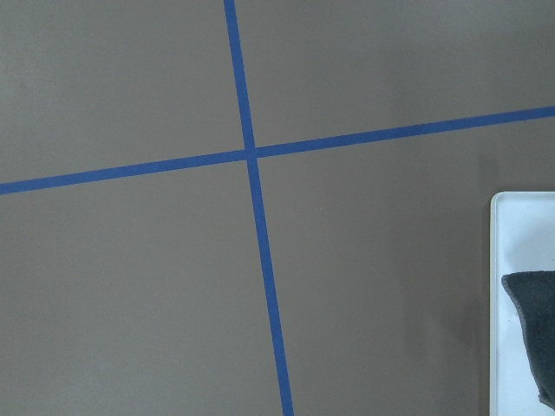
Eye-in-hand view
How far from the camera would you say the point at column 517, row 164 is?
It's 39.0 centimeters away.
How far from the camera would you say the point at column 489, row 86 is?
It's 39.0 centimeters away.
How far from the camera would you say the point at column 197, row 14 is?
It's 38.3 centimeters away.
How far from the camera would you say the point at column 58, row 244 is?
It's 37.8 centimeters away.
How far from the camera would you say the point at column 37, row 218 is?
It's 37.8 centimeters away.
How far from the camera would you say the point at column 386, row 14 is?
It's 38.7 centimeters away.
